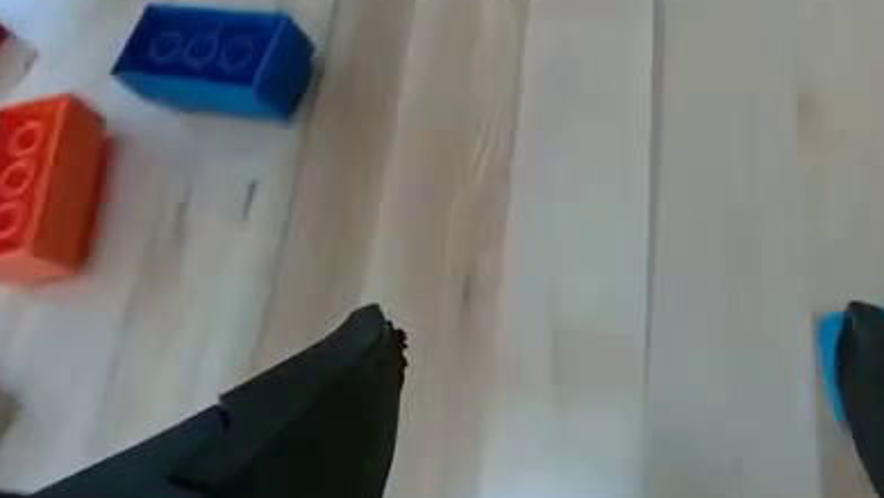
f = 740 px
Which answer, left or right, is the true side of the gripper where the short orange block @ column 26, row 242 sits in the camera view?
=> left
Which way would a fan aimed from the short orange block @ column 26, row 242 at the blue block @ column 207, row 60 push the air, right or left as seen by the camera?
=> right
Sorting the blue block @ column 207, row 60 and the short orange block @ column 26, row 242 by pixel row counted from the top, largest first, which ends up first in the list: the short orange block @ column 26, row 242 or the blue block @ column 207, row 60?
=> the short orange block
